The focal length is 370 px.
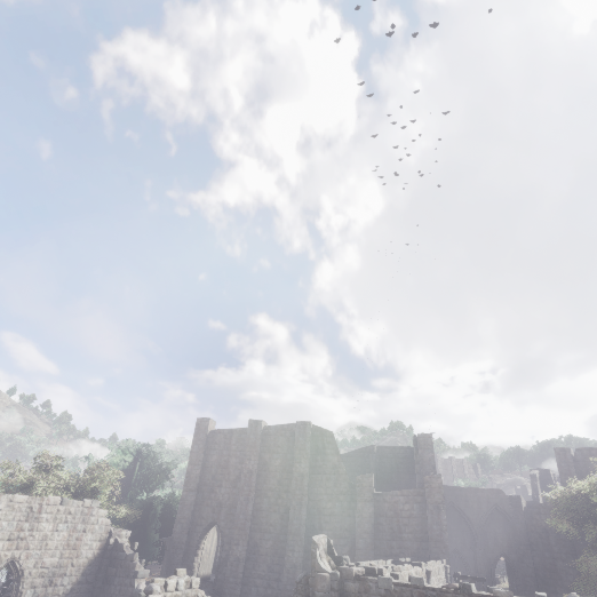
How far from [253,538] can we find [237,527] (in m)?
1.43

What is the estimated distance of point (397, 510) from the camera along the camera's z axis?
24.9m

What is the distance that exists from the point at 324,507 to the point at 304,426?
6.26 metres

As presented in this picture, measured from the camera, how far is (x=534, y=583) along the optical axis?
27.6m

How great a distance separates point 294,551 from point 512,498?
70.1 feet

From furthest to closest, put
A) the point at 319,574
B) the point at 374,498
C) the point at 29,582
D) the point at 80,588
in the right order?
the point at 374,498, the point at 80,588, the point at 29,582, the point at 319,574

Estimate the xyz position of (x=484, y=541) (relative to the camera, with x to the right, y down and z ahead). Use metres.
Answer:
(16.75, 22.42, 30.11)

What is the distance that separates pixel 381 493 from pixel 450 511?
37.4 feet

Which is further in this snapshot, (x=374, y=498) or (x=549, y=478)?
(x=549, y=478)

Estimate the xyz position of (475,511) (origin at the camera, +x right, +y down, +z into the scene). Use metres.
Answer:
(16.42, 20.36, 31.30)

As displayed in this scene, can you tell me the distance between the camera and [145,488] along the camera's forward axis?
37.1 metres

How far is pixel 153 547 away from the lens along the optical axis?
26616 mm

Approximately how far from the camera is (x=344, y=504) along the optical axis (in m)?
26.0

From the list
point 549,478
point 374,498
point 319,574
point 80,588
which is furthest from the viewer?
point 549,478

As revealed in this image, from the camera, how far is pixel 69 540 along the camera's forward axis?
2030cm

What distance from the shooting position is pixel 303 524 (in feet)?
84.2

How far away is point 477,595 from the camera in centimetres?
1226

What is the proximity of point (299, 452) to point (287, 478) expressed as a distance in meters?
2.17

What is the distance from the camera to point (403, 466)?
3469 centimetres

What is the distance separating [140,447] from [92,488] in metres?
19.2

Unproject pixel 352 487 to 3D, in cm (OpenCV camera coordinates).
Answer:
(422, 1498, 2655)

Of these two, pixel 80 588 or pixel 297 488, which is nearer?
pixel 80 588

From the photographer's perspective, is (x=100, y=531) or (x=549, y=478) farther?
(x=549, y=478)
